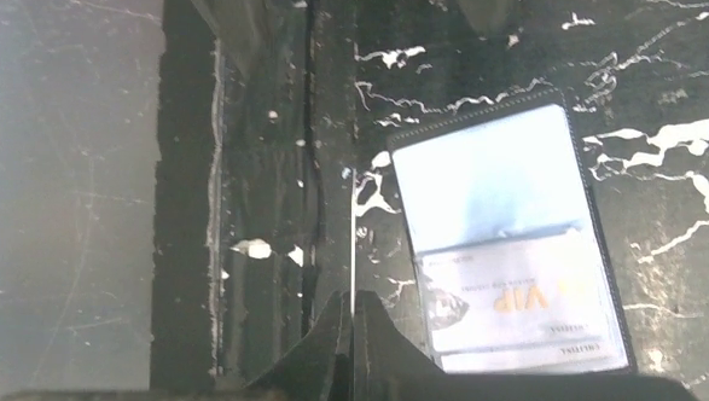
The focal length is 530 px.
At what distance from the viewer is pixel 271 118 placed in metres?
0.360

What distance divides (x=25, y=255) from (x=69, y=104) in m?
0.127

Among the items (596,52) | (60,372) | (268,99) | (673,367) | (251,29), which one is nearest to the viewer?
(251,29)

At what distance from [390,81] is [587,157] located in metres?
0.124

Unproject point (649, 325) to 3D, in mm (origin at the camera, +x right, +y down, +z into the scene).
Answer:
(150, 63, 259)

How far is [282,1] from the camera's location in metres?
0.369

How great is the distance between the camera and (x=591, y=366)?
0.846 ft

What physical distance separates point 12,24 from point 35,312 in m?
0.252

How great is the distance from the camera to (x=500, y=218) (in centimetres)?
28.5

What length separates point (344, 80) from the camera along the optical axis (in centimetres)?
34.2

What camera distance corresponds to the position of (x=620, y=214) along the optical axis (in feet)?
0.889

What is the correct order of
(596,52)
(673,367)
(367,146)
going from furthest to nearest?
1. (367,146)
2. (596,52)
3. (673,367)

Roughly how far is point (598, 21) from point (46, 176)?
1.359 feet

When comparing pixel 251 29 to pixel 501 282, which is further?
pixel 501 282

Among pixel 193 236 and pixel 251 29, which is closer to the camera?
pixel 251 29

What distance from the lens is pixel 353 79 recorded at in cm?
34.0

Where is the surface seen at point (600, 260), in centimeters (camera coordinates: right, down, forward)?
(12.8, 3.1, 26.7)

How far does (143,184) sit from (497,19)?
306mm

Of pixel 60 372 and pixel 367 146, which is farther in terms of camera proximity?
pixel 60 372

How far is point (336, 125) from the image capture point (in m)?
0.341

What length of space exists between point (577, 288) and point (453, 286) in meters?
0.064

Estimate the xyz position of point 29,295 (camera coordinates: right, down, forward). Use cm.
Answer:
(-26.1, 7.6, 41.7)

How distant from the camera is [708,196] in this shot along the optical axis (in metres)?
0.258
